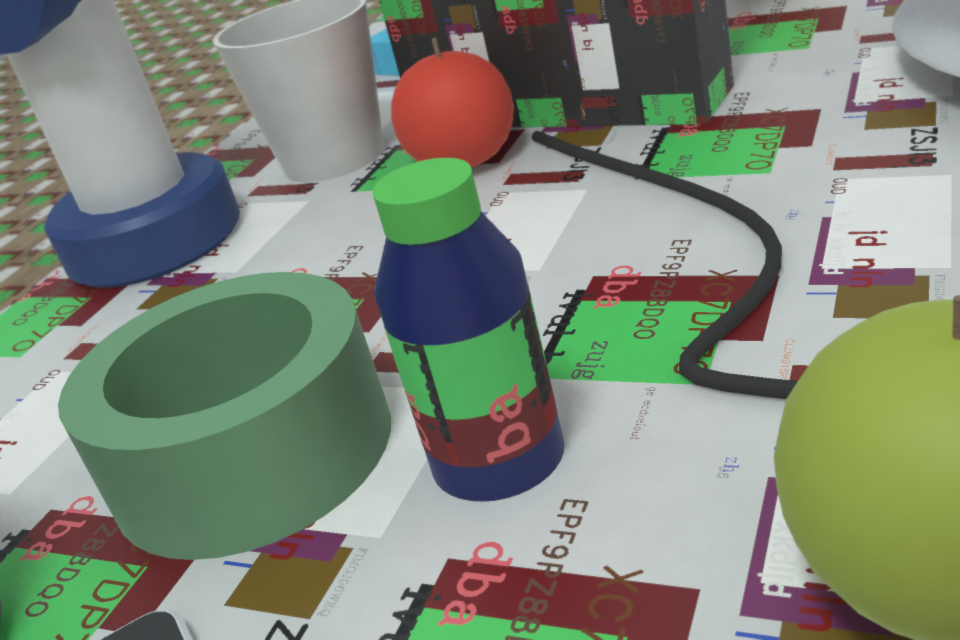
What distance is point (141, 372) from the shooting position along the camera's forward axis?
0.385m

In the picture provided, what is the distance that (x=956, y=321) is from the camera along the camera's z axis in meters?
0.225

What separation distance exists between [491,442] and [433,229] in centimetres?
7.3

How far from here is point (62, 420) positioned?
344 millimetres

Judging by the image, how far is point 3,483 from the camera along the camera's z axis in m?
0.408

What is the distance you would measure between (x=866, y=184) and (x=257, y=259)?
30.0cm

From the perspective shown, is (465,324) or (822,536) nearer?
(822,536)

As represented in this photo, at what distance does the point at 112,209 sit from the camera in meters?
0.538

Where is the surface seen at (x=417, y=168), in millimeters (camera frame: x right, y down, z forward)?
(-19, -46, 309)

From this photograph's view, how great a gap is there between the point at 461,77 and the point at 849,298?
242 millimetres

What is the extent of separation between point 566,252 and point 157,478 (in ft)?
0.708

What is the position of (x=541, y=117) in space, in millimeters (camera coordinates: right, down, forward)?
(36, -118, 597)

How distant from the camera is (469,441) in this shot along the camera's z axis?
322 millimetres

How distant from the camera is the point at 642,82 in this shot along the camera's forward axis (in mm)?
555

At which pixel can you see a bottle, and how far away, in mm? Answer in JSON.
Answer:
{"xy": [464, 335], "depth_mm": 301}

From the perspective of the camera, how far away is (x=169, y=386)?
0.397 meters

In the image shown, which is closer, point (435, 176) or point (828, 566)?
point (828, 566)

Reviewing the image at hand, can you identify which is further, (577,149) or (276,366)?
(577,149)

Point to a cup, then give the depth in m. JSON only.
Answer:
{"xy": [309, 84], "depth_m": 0.568}
